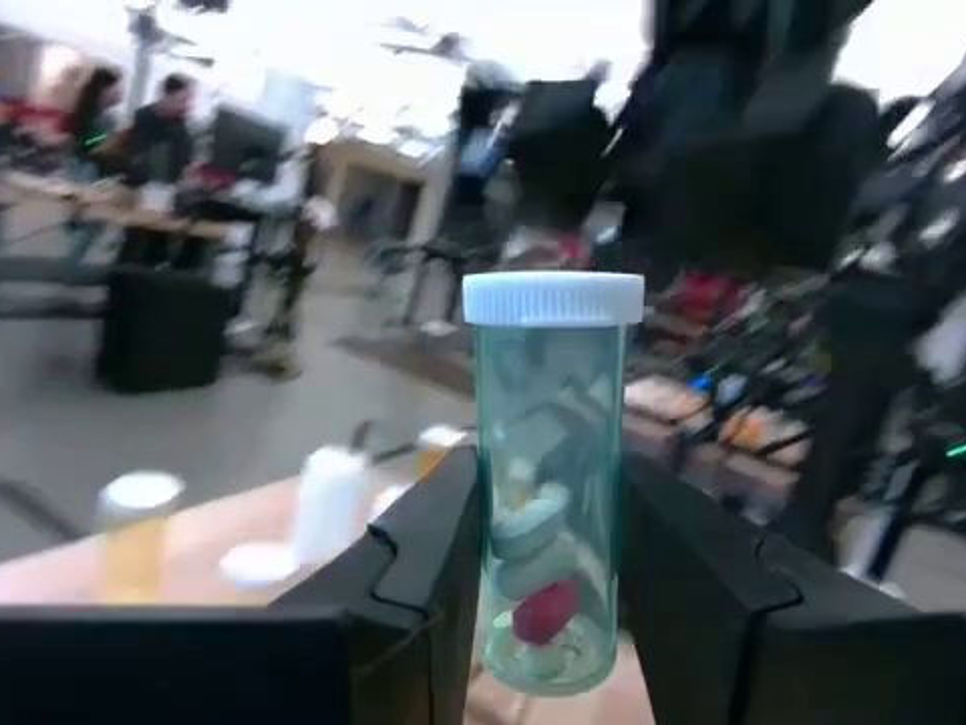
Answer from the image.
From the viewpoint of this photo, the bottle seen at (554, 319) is 89 millimeters away.
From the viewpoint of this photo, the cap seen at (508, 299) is 90 millimeters away.
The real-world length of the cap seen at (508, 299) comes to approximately 25 millimeters.
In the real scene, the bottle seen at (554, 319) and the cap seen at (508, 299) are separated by 7 millimeters, point to point.
